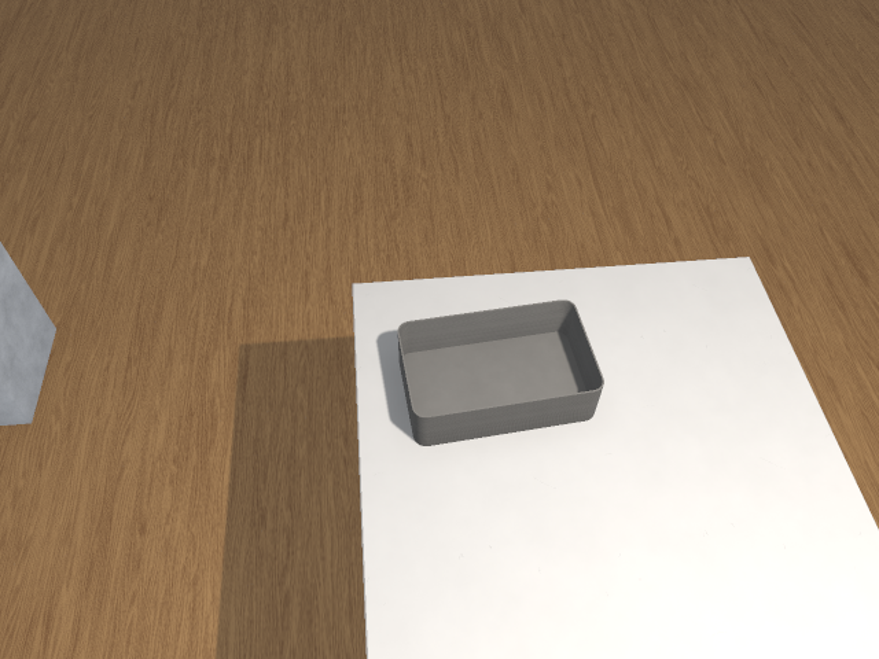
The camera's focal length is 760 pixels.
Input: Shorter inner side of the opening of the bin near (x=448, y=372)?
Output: Approx. 15.6 centimeters
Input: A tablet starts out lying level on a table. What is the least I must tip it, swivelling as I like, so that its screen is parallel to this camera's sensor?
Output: Approx. 38°
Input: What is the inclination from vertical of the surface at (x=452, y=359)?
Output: Approx. 90°
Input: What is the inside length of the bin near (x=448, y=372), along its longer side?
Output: Approx. 25.6 centimeters
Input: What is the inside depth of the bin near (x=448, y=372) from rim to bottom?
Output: Approx. 7.4 centimeters
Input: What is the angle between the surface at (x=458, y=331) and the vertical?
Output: Approx. 0°
